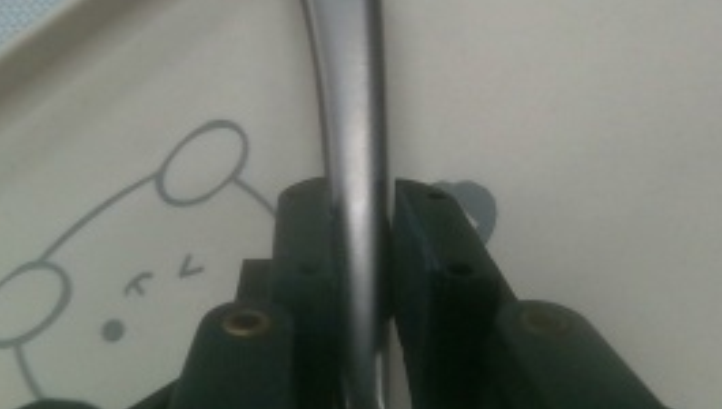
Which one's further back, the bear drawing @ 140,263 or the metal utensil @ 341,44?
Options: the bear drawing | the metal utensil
the bear drawing
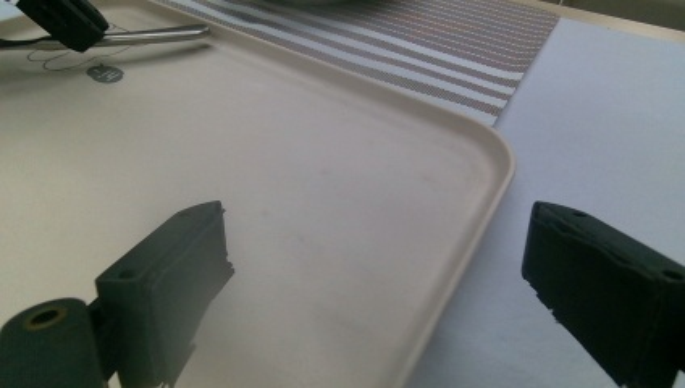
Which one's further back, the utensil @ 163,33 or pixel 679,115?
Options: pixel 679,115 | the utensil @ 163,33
the utensil @ 163,33
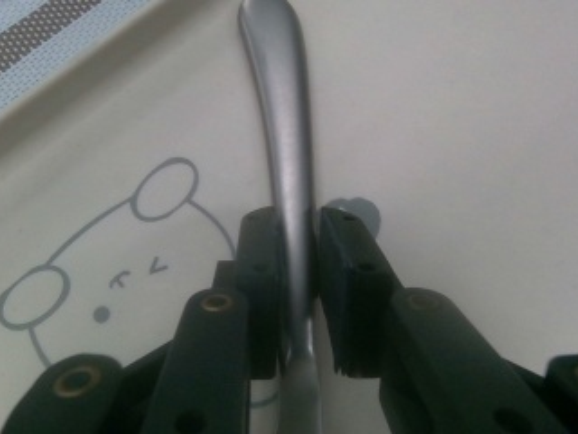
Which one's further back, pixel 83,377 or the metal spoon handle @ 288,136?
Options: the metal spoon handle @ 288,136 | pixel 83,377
the metal spoon handle @ 288,136
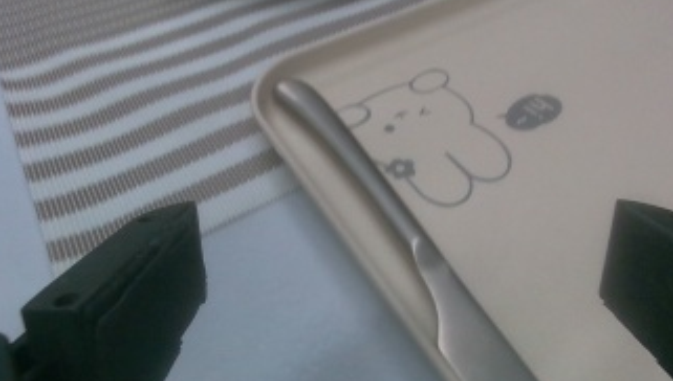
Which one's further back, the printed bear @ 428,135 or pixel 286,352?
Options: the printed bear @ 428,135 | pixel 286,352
the printed bear @ 428,135
